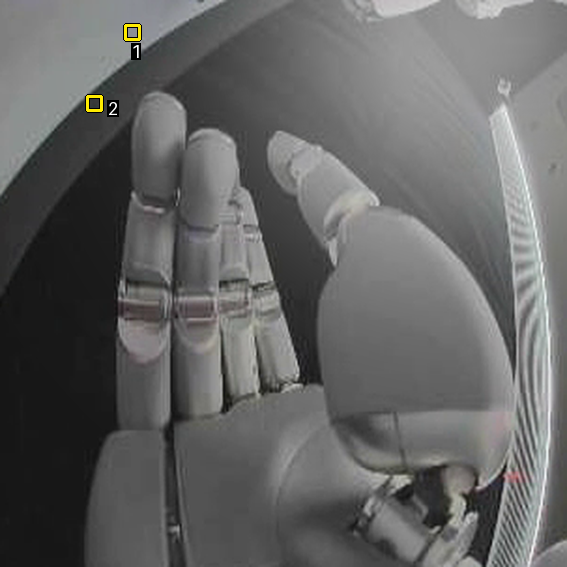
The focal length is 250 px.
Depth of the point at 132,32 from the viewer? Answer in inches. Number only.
5.1
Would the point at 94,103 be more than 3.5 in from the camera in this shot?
Yes
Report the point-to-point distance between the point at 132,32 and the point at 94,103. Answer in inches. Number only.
2.2
